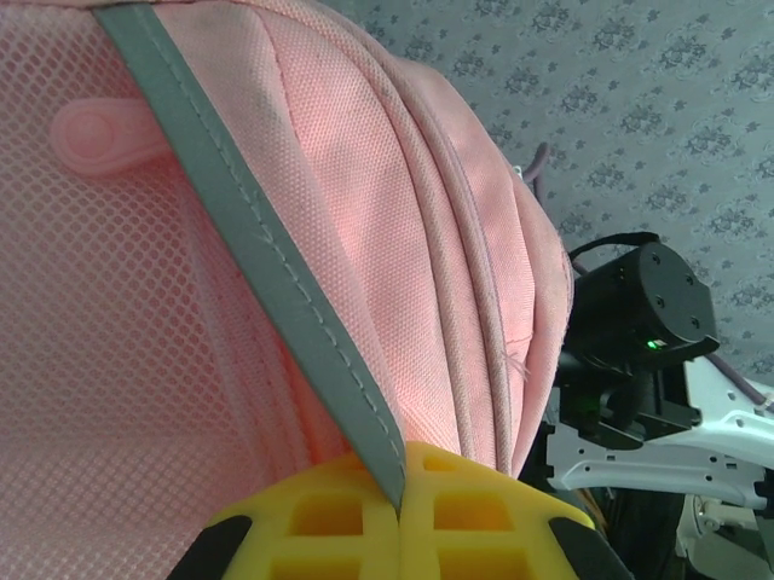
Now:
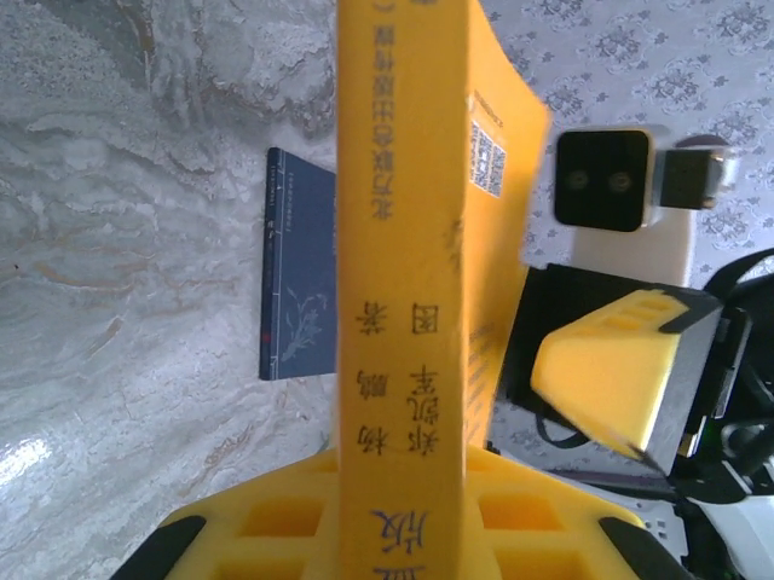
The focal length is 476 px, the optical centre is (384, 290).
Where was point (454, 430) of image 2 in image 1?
moved
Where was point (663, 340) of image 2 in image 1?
moved
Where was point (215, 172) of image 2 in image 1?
hidden
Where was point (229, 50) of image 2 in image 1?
hidden
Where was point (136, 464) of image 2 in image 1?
hidden
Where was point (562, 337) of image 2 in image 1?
moved
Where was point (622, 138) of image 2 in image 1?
moved
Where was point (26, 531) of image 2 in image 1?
hidden
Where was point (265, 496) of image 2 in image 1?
on the gripper
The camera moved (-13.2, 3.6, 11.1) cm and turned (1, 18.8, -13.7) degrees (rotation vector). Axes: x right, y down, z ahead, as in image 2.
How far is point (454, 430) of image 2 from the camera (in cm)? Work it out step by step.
In image 1: it moved, so can't triangulate
Depth ~ 5.4 cm
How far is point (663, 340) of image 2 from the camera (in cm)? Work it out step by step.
In image 1: it moved, so can't triangulate
Depth ~ 9.6 cm
